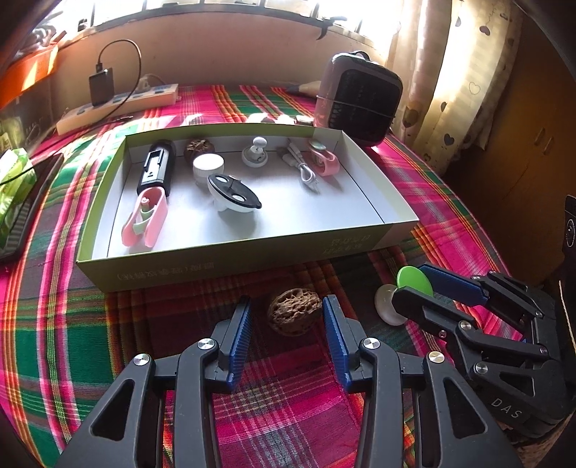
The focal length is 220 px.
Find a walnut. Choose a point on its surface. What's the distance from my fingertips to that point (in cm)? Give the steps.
Where the fingertips would meet: at (287, 302), depth ≈ 13.1 cm
Walnut: at (294, 312), depth ≈ 10.7 cm
Forward = object depth - fingertip depth = 10.7 - 13.1 = -2.4 cm
Right of the fingertips ≈ 0.4 cm
Down from the fingertips ≈ -0.1 cm
Total distance = √(forward² + right² + down²) = √((-2.4)² + 0.4² + (-0.1)²) = 2.4 cm
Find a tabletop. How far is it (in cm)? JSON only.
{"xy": [288, 396], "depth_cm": 10.0}
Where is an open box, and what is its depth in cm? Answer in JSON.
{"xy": [230, 259], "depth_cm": 11.8}
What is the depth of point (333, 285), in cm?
14.9
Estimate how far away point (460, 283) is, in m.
0.12
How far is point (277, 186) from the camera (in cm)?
19.6
